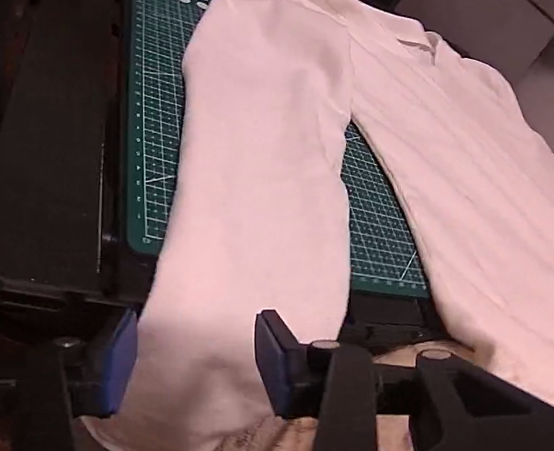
1. State how much farther from the camera the white collared shirt seen at 473,169 is than the surface at 93,74. (Unit: m) No need to be exact.
0.16 metres
2. Quick one: depth of the green cutting mat seen at 160,114 (m)? No need to be exact.
0.26 metres
